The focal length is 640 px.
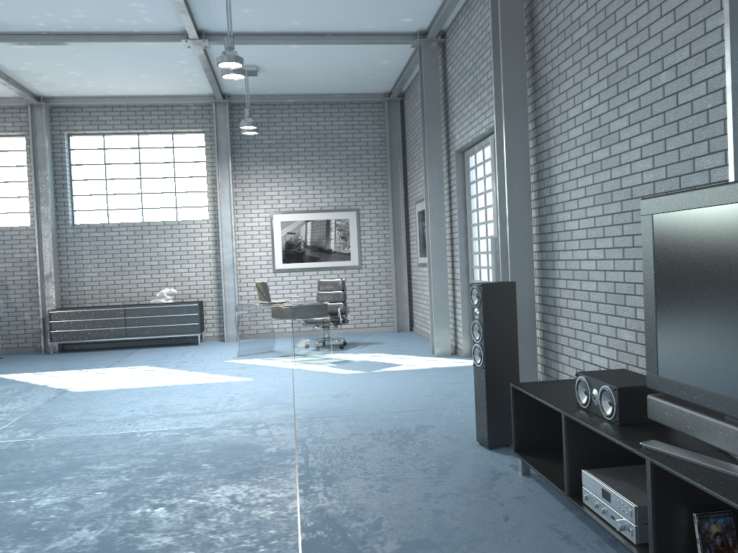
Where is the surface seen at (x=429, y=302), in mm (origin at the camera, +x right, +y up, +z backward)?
(769, -323, -8074)

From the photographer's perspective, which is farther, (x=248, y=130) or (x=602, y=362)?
(x=248, y=130)

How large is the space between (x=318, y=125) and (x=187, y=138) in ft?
7.18

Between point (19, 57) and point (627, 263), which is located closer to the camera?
point (627, 263)

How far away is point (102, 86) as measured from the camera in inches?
375

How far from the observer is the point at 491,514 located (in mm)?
3006

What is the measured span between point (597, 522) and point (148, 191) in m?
9.54

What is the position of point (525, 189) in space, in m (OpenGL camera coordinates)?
(1.24, 0.70, -5.08)

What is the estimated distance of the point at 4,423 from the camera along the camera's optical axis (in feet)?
17.4

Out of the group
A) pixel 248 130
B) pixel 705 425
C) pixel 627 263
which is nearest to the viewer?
pixel 705 425

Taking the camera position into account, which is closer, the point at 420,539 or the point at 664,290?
the point at 664,290

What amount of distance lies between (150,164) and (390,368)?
19.4ft

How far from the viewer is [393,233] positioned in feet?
34.9

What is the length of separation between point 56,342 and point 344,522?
27.0 feet

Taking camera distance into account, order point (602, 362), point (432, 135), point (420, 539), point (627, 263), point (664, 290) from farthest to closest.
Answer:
point (432, 135) > point (602, 362) > point (627, 263) > point (420, 539) > point (664, 290)

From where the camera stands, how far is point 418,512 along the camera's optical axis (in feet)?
10.1

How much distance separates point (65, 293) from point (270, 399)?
6.06 meters

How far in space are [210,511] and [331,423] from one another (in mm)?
1712

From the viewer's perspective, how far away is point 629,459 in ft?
9.60

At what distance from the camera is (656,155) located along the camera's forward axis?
352cm

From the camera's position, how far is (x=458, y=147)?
7.49 m

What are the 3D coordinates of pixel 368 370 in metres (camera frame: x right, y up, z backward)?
(0.00, -1.05, -7.10)

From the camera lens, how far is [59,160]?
1024 centimetres
